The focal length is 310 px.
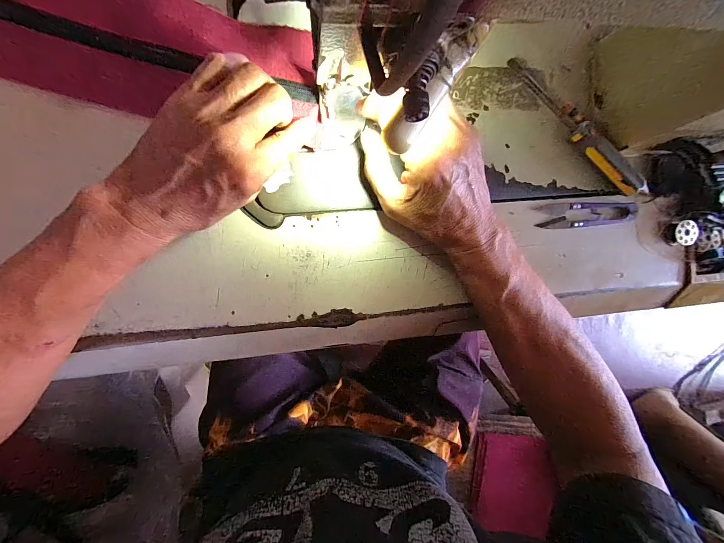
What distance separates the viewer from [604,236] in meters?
0.302

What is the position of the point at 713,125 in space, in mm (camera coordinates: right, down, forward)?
(279, -115, 244)

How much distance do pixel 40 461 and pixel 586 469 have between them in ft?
2.758

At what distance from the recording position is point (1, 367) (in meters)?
0.186

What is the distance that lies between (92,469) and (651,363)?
6.044ft

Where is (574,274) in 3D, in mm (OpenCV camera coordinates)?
(211, 3, 304)

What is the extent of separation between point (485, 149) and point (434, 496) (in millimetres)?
322

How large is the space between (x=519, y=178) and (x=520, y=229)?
4.8 centimetres

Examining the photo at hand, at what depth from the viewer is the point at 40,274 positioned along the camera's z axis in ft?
0.594

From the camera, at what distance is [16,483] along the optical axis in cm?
53.8

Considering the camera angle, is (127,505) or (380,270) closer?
(380,270)

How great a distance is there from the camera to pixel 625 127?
11.08 inches

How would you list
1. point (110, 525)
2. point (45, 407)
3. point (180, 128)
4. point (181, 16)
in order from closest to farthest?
point (180, 128), point (181, 16), point (45, 407), point (110, 525)

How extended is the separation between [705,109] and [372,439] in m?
0.481

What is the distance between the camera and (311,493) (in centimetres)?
27.3

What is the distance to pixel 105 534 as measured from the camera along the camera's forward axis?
596 millimetres

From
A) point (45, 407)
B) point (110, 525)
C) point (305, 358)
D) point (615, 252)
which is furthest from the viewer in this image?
point (110, 525)

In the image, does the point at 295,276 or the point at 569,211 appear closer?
the point at 295,276

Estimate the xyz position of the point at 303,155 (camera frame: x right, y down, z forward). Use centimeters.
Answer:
(-4.9, -9.7, 25.8)

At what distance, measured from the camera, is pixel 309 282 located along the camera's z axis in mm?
264

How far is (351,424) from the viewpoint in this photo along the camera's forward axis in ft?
1.455

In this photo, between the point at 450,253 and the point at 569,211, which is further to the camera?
the point at 569,211

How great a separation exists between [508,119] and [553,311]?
0.179 m
